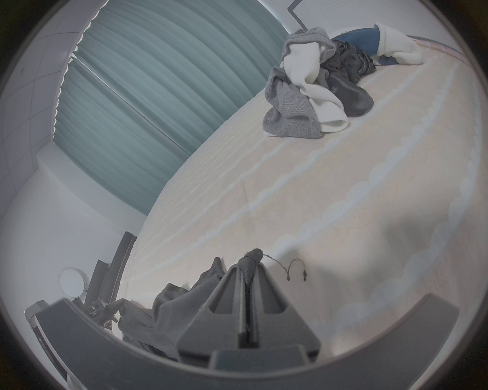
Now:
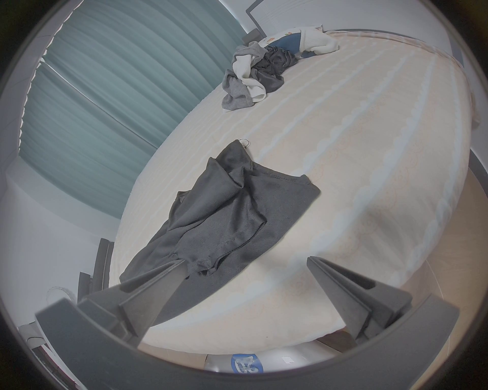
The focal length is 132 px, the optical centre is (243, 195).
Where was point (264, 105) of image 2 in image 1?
[349, 147]
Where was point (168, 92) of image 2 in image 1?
[204, 97]
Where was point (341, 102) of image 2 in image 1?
out of view
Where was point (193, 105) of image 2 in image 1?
[230, 113]
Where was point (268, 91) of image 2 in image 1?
[349, 114]
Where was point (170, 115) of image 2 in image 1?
[206, 122]
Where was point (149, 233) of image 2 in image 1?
[151, 287]
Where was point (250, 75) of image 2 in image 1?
[316, 80]
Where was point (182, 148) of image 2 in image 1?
[205, 175]
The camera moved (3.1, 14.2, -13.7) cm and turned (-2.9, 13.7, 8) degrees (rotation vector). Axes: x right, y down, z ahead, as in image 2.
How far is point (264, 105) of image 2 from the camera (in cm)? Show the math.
Same point in image 1: (349, 147)
Lens distortion: too large to triangulate
Depth by eye ≈ 28.3 cm
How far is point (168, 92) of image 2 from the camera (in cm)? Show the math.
Same point in image 1: (204, 97)
Lens distortion: too large to triangulate
Depth by eye ≈ 106.7 cm
